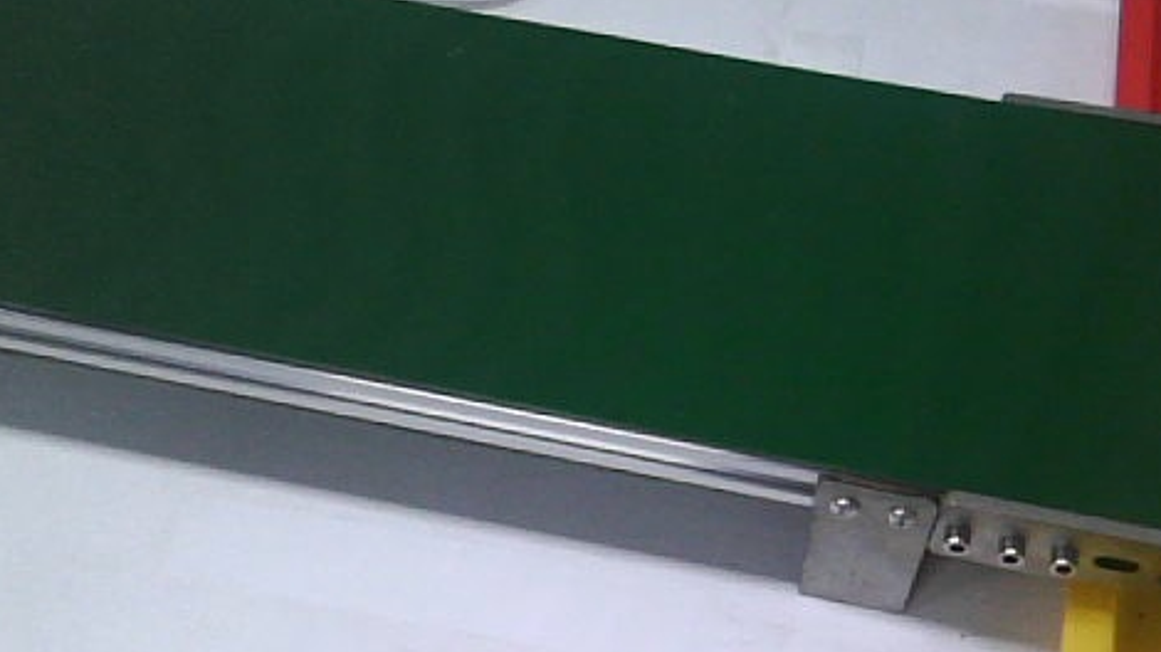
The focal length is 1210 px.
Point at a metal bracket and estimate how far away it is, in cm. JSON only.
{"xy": [868, 532], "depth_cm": 33.9}
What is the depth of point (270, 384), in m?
0.343
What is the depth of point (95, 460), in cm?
40.5
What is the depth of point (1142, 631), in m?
0.378
